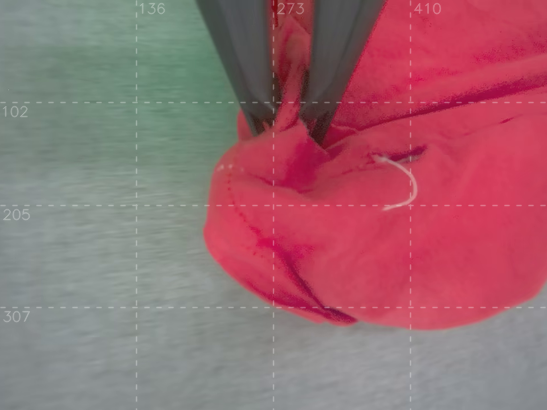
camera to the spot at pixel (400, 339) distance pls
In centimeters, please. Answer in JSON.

{"answer_cm": 13.0}

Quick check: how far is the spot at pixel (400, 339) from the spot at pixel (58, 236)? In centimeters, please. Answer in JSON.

{"answer_cm": 15.4}

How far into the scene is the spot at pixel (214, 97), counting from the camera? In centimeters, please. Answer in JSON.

{"answer_cm": 11.7}

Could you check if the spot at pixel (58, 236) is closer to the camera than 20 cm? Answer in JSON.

{"answer": true}

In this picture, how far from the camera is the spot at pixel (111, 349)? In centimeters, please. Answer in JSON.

{"answer_cm": 11.4}

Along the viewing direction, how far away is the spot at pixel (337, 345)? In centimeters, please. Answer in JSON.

{"answer_cm": 12.6}

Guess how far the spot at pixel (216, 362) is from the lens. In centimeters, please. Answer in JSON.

{"answer_cm": 11.9}

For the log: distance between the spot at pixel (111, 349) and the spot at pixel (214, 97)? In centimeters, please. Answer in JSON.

{"answer_cm": 10.9}

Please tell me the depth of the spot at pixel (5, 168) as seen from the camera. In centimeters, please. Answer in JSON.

{"answer_cm": 10.7}

